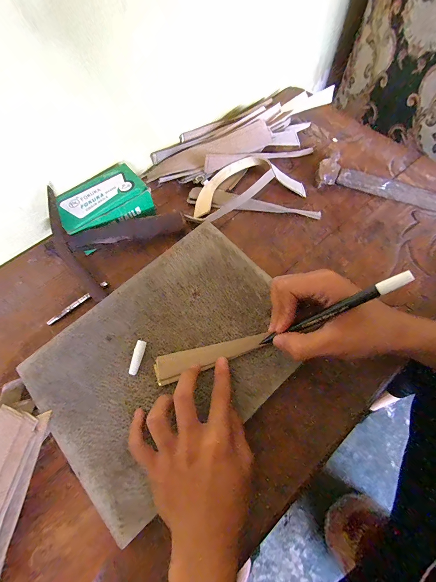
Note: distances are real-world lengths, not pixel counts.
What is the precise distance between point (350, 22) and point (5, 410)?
82.2 centimetres

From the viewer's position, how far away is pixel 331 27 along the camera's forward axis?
0.515m

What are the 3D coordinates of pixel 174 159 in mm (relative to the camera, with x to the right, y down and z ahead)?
(-70, -212, 425)

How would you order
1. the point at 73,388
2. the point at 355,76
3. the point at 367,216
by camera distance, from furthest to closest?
the point at 355,76 → the point at 367,216 → the point at 73,388

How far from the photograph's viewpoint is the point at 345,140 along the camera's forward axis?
47.2cm

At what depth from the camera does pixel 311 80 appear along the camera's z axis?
23.03 inches

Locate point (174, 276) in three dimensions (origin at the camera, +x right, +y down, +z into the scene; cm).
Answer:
(-5.6, -1.9, 34.3)

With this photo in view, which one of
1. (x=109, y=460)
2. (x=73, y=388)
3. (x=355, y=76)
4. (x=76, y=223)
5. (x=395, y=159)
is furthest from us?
(x=355, y=76)

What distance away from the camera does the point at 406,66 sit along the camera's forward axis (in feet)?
1.418

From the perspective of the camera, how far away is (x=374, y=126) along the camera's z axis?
1.756 feet

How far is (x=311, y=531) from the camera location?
56.4 cm

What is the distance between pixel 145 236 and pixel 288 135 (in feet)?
0.929

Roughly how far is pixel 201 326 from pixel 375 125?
55.0cm

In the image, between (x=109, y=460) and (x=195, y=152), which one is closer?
(x=109, y=460)

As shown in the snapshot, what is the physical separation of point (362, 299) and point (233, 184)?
28.5cm

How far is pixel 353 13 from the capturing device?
49.1 centimetres

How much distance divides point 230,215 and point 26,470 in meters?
0.379

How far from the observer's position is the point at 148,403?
279mm

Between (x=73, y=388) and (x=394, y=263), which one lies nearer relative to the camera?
(x=73, y=388)

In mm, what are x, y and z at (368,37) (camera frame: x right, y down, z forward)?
(272, -459, 478)

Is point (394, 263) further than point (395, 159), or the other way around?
point (395, 159)

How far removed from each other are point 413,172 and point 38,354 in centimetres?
59.8

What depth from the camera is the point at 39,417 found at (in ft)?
0.892
